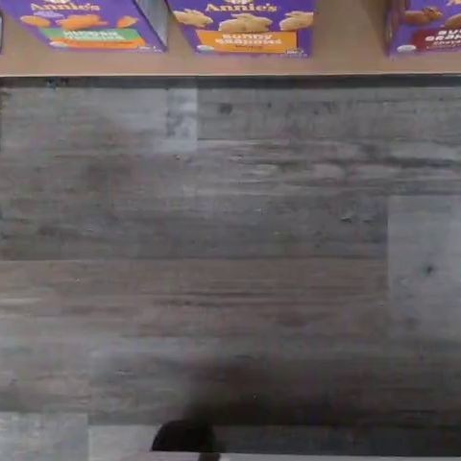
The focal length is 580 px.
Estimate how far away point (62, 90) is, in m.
0.772
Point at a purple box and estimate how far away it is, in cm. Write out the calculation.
Position in the image: (218, 26)
Edges: (182, 28), (311, 28)
Span in the image = 311 − 182 = 129 px
Actual span ≈ 13.4 cm
Depth = focal length × actual span / span in the image = 580 × 13.4 / 129 = 60.2 cm
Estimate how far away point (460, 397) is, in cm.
73.2
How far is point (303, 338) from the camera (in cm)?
74.5
